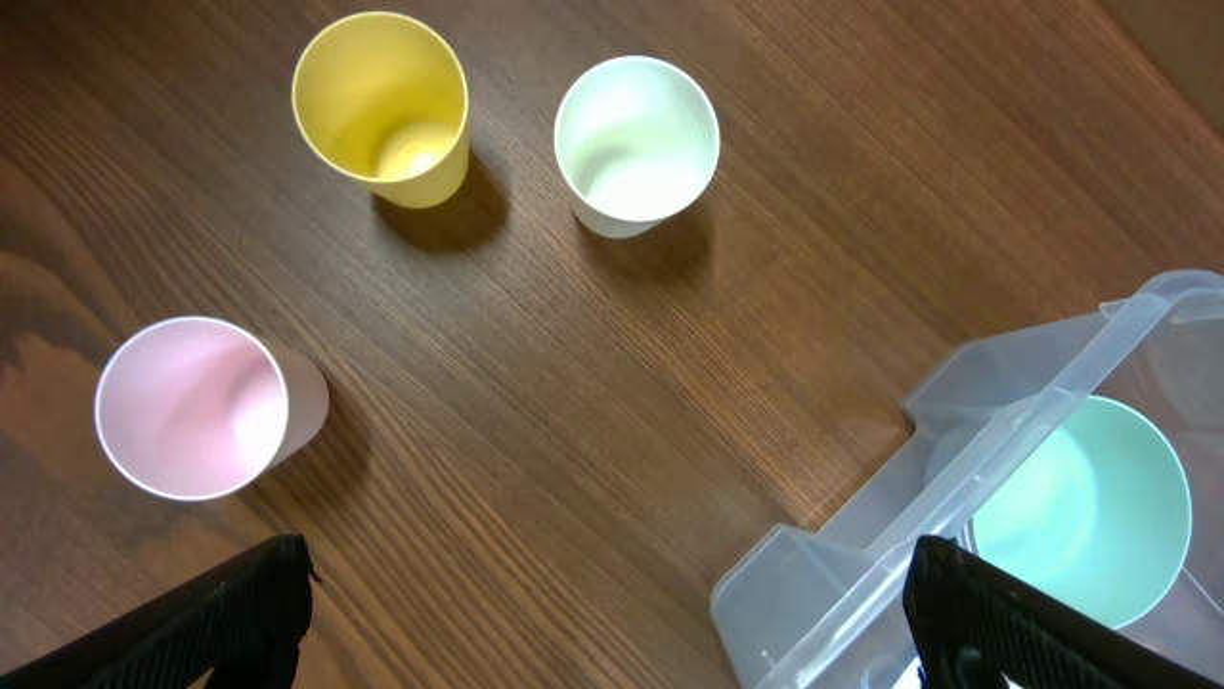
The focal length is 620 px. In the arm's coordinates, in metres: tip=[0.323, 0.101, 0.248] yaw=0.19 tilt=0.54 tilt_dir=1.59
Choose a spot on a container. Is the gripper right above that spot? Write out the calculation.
Container: at (1008, 412)
Where the gripper would land: (563, 438)
Error right in the image ≈ 0.183 m
Error up in the image ≈ 0.021 m
Image right, in the arm's axes = (cos(yaw), sin(yaw)) = (cos(0.19), sin(0.19)) = (0.982, 0.189)
Image up, in the arm's axes = (-sin(yaw), cos(yaw)) = (-0.189, 0.982)
Move = error right × image right + error up × image up = 0.183 × (0.982, 0.189) + 0.021 × (-0.189, 0.982) = (0.176, 0.055) m
New position = tip + move = (0.323, 0.101) + (0.176, 0.055) = (0.499, 0.156) m
Distance to move = √(0.176² + 0.055²) = 0.184 m
Lined up (within 0.02 m)? 0.184 ≥ 0.02, so no
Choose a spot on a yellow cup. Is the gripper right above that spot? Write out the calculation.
Yellow cup: at (379, 85)
Where the gripper would land: (563, 438)
Error right in the image ≈ -0.099 m
Error up in the image ≈ 0.181 m
Image right, in the arm's axes = (cos(yaw), sin(yaw)) = (cos(0.19), sin(0.19)) = (0.982, 0.189)
Image up, in the arm's axes = (-sin(yaw), cos(yaw)) = (-0.189, 0.982)
Move = error right × image right + error up × image up = -0.099 × (0.982, 0.189) + 0.181 × (-0.189, 0.982) = (-0.131, 0.159) m
New position = tip + move = (0.323, 0.101) + (-0.131, 0.159) = (0.192, 0.260) m
Distance to move = √((-0.131)² + 0.159²) = 0.206 m
Lined up (within 0.02 m)? 0.206 ≥ 0.02, so no
